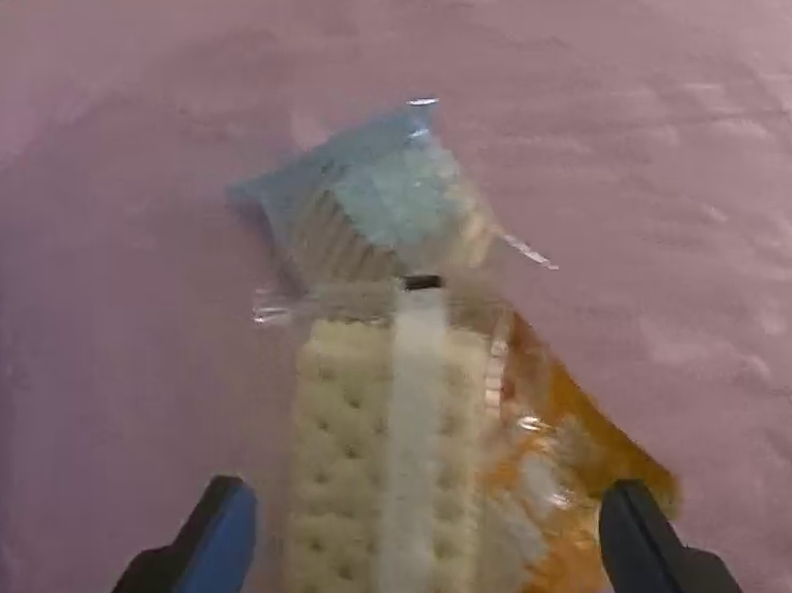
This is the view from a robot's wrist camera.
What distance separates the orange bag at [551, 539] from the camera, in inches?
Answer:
Somewhere near 5.8 in.
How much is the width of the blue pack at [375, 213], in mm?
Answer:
The blue pack at [375, 213]: about 59 mm.
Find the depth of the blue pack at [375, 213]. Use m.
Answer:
It's 0.176 m away.
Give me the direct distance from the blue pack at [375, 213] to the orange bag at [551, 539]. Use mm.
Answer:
Best guess: 96 mm.
